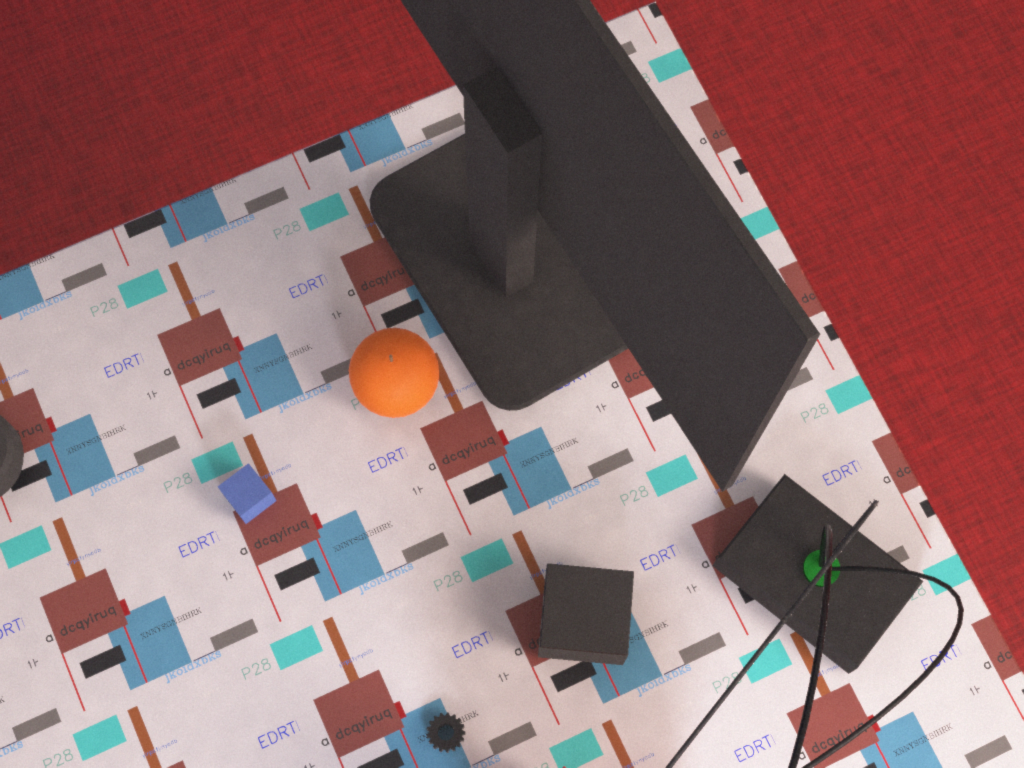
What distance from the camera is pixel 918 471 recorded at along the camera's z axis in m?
2.01

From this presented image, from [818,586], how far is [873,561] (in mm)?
45

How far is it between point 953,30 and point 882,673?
3.885ft

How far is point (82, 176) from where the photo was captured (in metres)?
2.11

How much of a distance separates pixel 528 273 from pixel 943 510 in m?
0.89

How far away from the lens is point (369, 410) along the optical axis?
4.161 ft

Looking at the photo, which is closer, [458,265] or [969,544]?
[458,265]

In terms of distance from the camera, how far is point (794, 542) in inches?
48.61

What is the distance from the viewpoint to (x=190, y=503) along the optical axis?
1.28m

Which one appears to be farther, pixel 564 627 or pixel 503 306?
pixel 503 306

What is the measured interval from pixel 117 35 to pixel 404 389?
3.639 ft

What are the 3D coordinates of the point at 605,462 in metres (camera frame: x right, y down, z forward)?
(0.071, 0.060, 1.287)

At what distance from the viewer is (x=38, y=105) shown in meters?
2.13

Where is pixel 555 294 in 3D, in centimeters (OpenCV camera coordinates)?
(3.4, -7.0, 131.5)

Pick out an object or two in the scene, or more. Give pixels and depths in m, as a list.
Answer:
- monitor (610, 217): 1.021 m
- cube (247, 493): 1.249 m

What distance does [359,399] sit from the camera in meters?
1.26

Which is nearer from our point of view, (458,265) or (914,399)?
(458,265)

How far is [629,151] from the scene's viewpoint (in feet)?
3.01
